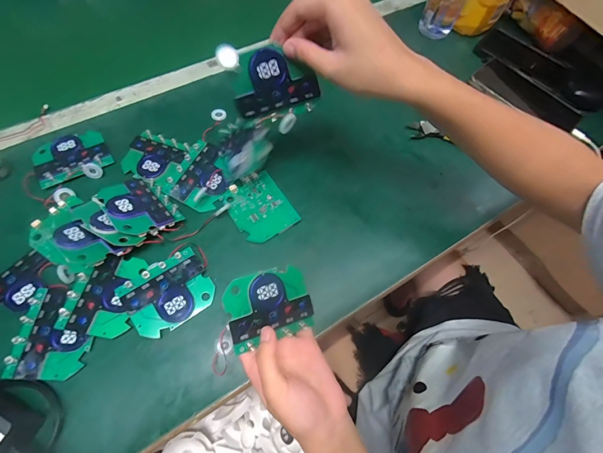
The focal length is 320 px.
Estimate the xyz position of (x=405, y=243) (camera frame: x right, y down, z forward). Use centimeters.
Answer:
(12.6, 2.1, 38.3)

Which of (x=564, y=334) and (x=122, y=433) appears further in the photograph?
(x=122, y=433)

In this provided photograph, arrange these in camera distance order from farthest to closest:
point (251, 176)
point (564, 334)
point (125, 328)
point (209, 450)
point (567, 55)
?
point (209, 450), point (567, 55), point (251, 176), point (125, 328), point (564, 334)

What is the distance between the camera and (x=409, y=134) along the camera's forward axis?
0.437m

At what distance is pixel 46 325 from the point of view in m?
0.305

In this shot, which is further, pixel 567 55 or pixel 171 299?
pixel 567 55

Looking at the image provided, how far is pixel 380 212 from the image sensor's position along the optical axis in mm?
395

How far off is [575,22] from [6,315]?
0.830 m

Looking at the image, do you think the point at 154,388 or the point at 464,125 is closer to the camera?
the point at 464,125

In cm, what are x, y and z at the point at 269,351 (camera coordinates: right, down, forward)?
(-2.7, 10.4, 26.1)

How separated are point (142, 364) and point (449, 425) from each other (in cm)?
29.1

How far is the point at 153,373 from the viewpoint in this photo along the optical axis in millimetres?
302

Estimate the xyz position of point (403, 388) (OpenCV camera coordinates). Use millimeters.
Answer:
(137, 218, 423)

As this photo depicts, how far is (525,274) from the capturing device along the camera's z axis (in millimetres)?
1216

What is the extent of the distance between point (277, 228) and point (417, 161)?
0.709 feet

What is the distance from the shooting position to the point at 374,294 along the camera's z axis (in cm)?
34.9

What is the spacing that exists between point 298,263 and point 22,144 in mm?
370

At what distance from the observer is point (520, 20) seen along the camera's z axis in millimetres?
550

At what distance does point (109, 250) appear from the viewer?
0.323 m

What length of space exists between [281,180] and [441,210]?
21.1cm

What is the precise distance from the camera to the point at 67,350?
29.9 centimetres

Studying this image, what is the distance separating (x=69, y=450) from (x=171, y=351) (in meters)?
0.107

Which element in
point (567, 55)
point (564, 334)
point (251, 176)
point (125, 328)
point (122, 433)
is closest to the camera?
point (564, 334)
